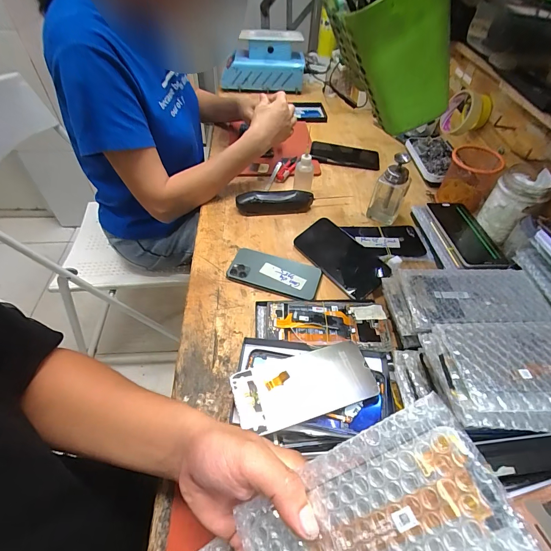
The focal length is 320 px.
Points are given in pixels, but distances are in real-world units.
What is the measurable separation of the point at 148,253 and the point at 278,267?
0.420m

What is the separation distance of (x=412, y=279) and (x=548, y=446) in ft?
0.690

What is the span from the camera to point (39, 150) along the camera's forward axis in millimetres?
1176

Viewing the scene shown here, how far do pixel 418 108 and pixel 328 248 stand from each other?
0.917ft

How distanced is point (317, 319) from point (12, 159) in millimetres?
1435

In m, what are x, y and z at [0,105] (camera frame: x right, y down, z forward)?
(-0.591, -0.365, 0.694)

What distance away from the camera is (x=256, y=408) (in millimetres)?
347

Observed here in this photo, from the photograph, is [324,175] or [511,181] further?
[324,175]

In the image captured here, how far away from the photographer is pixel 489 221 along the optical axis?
537 mm

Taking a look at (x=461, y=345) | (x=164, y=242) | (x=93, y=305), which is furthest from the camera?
(x=93, y=305)

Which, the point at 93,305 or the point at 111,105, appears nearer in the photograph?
the point at 111,105

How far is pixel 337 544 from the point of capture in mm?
201

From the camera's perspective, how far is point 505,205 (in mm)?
508

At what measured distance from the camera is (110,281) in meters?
0.839

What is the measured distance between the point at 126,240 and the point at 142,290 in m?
0.515

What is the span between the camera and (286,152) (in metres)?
0.759

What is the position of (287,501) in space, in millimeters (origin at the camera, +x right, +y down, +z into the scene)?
(8, 144, 206)

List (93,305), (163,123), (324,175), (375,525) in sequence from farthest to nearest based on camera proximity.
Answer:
(93,305) > (324,175) > (163,123) > (375,525)

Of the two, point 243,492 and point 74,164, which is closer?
point 243,492

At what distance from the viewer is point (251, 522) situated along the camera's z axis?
0.225 metres

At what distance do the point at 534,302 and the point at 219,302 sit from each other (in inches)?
16.06

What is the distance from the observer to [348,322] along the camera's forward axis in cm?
43.3

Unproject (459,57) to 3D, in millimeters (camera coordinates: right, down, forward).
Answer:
(377, -445, 661)
